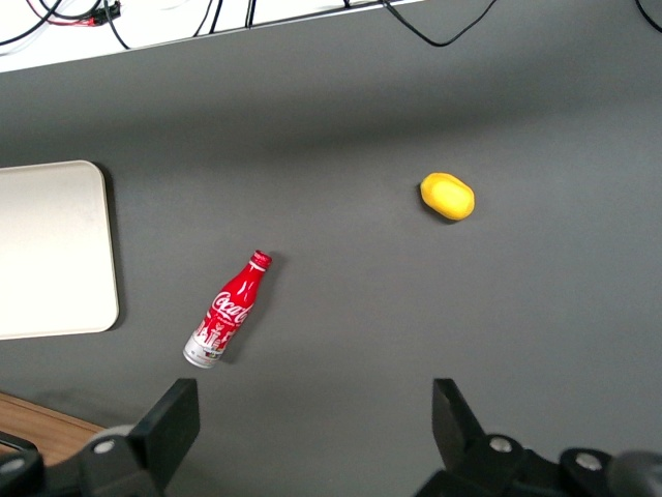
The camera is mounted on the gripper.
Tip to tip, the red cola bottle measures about 19.4 cm.
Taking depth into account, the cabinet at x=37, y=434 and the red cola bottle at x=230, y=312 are 34.0 cm apart.
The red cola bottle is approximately 5.2 cm in width.
